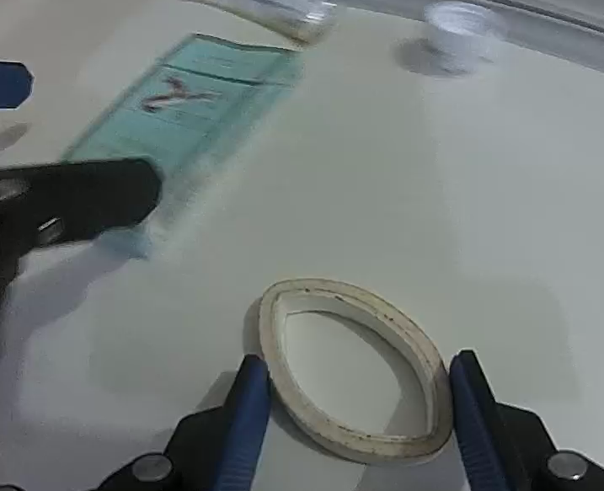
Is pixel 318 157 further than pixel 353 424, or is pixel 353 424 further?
pixel 318 157

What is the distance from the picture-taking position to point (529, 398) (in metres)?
0.118

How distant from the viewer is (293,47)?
221 mm

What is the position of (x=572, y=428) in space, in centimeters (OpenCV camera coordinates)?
(6.7, 4.6, 11.1)

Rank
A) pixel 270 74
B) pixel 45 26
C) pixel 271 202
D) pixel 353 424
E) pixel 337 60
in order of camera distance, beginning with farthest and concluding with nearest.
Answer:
pixel 45 26 > pixel 337 60 > pixel 270 74 > pixel 271 202 > pixel 353 424

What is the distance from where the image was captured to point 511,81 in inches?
7.61

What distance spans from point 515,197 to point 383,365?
0.072m

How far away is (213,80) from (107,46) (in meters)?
0.093

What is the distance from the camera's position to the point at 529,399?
0.386ft

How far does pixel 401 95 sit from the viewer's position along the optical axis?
7.58 inches

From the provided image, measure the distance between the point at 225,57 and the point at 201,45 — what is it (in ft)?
0.057

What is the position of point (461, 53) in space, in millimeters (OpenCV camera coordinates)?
(62, -77, 191)

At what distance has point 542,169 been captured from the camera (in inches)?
6.41

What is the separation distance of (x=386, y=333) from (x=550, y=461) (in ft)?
0.211

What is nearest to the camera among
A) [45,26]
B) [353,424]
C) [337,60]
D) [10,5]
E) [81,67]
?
[353,424]

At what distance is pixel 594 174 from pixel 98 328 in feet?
0.560

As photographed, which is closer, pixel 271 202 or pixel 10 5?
pixel 271 202

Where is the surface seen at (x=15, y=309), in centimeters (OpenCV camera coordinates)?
(-9.5, 2.1, 15.2)

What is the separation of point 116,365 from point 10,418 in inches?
1.54

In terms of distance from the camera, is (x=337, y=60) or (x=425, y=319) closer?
(x=425, y=319)

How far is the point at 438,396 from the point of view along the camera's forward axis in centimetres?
11.9

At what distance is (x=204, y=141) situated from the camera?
0.173 metres

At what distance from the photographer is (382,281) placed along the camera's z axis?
14.4 centimetres
